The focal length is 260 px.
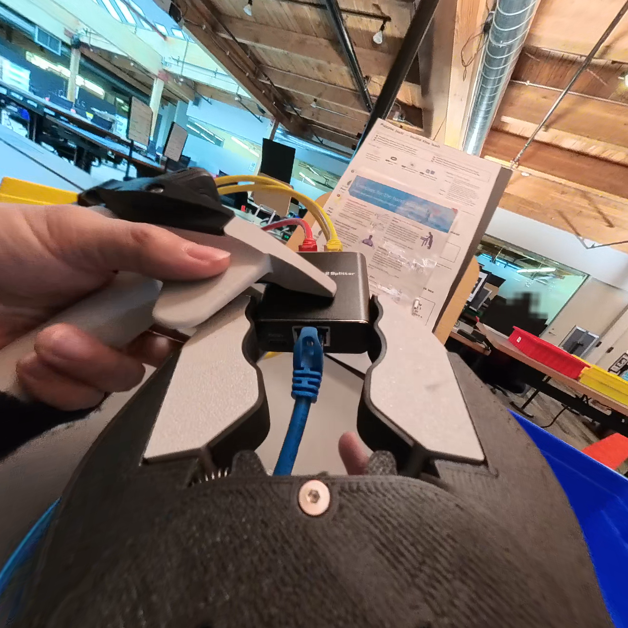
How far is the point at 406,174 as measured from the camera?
0.542 meters

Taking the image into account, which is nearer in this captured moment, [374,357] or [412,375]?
[412,375]

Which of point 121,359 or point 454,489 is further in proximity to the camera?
point 121,359

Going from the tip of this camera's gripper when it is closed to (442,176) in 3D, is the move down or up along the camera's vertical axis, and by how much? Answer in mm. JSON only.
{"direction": "up", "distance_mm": 274}

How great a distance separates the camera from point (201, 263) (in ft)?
0.335

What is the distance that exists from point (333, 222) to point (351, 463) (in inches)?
16.90

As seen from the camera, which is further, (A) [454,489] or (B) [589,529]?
(B) [589,529]

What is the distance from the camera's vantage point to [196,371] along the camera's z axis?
3.24 inches

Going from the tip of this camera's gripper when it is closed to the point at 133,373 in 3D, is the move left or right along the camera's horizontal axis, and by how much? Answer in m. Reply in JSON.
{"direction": "left", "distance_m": 0.083}

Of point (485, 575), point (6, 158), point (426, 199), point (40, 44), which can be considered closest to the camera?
point (485, 575)

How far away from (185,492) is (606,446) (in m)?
3.702

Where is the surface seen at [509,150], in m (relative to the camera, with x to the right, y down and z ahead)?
(3.219, -2.685, 4.339)

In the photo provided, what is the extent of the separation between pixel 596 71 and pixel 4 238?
470.7 centimetres

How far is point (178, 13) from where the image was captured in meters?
3.769

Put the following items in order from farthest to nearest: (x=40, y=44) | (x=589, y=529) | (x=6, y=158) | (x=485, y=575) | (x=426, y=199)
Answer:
(x=40, y=44) > (x=6, y=158) > (x=426, y=199) > (x=589, y=529) > (x=485, y=575)

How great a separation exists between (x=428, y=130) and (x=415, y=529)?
5.031 meters

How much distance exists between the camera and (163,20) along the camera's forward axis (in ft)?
12.783

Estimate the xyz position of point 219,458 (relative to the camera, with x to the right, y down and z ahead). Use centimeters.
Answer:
(-2.3, 3.6, 6.5)

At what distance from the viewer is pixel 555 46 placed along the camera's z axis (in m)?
2.262

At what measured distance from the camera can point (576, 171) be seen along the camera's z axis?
404.1 centimetres

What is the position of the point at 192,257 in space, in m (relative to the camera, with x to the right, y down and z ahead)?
(-0.047, -0.022, 0.101)

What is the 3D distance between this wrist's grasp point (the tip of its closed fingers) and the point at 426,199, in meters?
0.480

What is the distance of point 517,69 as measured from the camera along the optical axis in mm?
3106

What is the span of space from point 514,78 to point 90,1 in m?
6.698

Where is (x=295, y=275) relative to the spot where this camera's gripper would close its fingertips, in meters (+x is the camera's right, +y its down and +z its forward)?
(-0.009, -0.009, -0.028)

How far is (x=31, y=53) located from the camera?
4470 millimetres

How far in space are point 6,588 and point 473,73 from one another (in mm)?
4110
